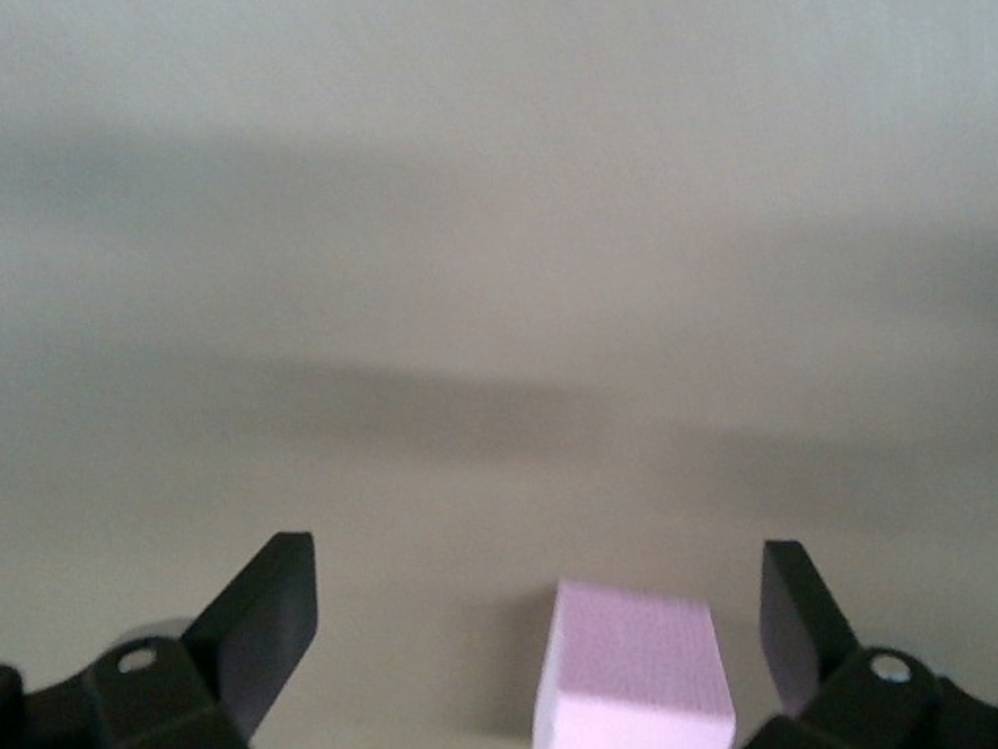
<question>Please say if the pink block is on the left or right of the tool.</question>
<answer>right</answer>
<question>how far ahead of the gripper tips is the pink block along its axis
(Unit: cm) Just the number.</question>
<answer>8.1</answer>
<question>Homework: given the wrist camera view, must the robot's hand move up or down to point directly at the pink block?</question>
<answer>down</answer>
